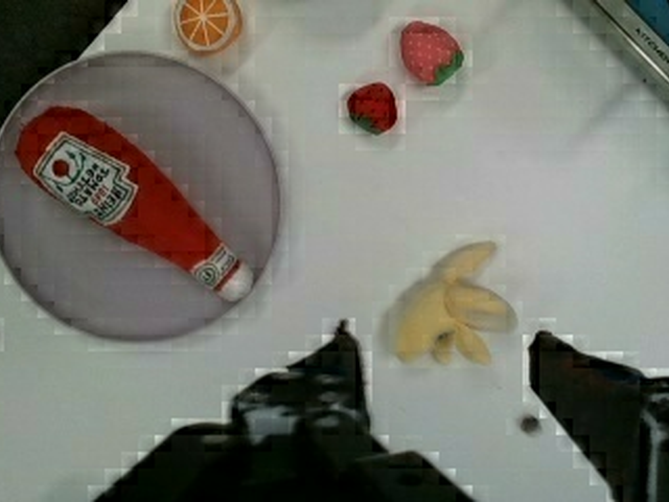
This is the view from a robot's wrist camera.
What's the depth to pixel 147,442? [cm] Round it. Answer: 56 cm
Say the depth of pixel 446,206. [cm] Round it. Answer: 57 cm
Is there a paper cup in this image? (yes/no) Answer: No
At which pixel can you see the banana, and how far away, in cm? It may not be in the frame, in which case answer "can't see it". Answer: 446,306, 57 cm
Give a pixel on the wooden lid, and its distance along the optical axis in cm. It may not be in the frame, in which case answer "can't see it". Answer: can't see it
